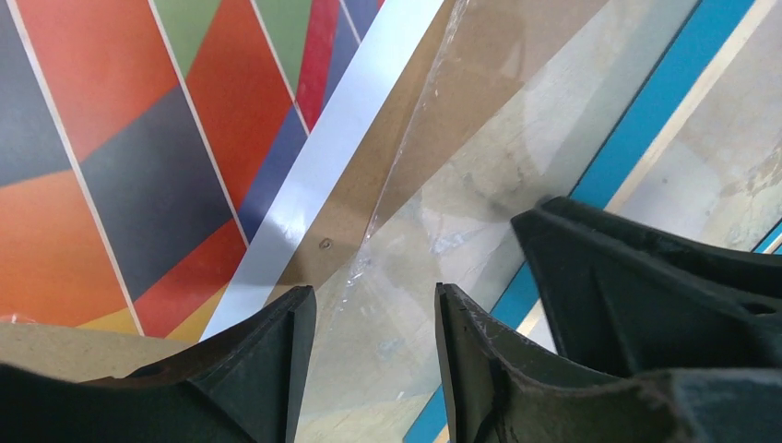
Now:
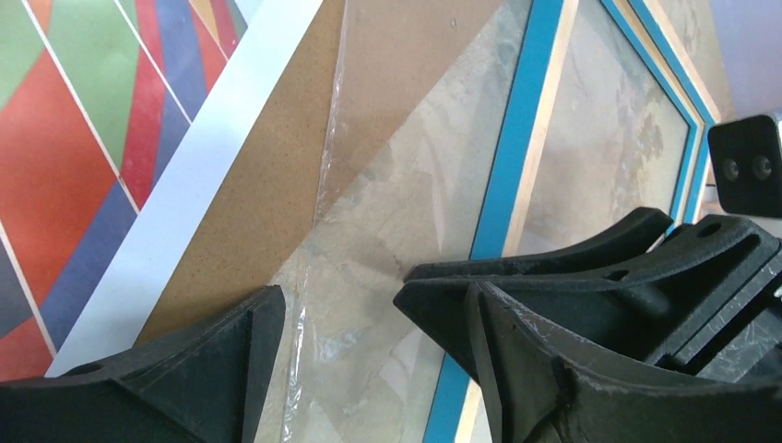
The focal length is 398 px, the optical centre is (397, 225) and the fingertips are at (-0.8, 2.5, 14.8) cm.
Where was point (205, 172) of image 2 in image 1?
[366, 95]
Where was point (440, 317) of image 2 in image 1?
[547, 253]
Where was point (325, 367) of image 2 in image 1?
[431, 260]
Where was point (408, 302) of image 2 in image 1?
[522, 227]
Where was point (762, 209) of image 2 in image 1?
out of view
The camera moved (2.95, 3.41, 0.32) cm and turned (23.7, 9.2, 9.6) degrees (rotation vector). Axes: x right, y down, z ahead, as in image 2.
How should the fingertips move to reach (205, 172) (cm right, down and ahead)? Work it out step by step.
In image 1: (366, 95)
Lens distortion: small
With the camera's turn undone = (366, 95) rotated by (-23.7, -9.2, -9.6) degrees = (295, 275)
Parallax in y = 275 − 172 = 103 px
Pixels from centre = 275 − 225 = 50 px
Depth = (focal length × move down − pixels from centre × move ahead) ÷ parallax = (398 × 3.41 − 50 × 0.32) ÷ 103 = (1357.18 − 16) ÷ 103 = 1341.18 ÷ 103 = 13.0 cm
Right of the camera = (x − centre x) × depth ÷ focal length = (205 − 397) × 13.0 ÷ 398 = -6.3 cm
Down from the camera = (y − centre y) × depth ÷ focal length = (172 − 225) × 13.0 ÷ 398 = -1.7 cm
From the fingertips = (right, down, depth) − fingertips = (-6.3, -1.7, 13.0) − (-0.8, 2.5, 14.8) = (-5.5, -4.2, -1.8) cm
Between the fingers? no
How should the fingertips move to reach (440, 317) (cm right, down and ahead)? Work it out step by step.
In image 1: (547, 253)
Lens distortion: small
With the camera's turn undone = (547, 253) rotated by (-23.7, -9.2, -9.6) degrees = (506, 404)
Parallax in y = 404 − 317 = 87 px
Pixels from centre = 404 − 225 = 179 px
Depth = (focal length × move down − pixels from centre × move ahead) ÷ parallax = (398 × 3.41 − 179 × 0.32) ÷ 87 = (1357.18 − 57.28) ÷ 87 = 1299.9 ÷ 87 = 14.9 cm
Right of the camera = (x − centre x) × depth ÷ focal length = (440 − 397) × 14.9 ÷ 398 = 1.6 cm
Down from the camera = (y − centre y) × depth ÷ focal length = (317 − 225) × 14.9 ÷ 398 = 3.4 cm
From the fingertips = (right, down, depth) − fingertips = (1.6, 3.4, 14.9) − (-0.8, 2.5, 14.8) = (2.4, 0.9, 0.1) cm
Between the fingers? maybe
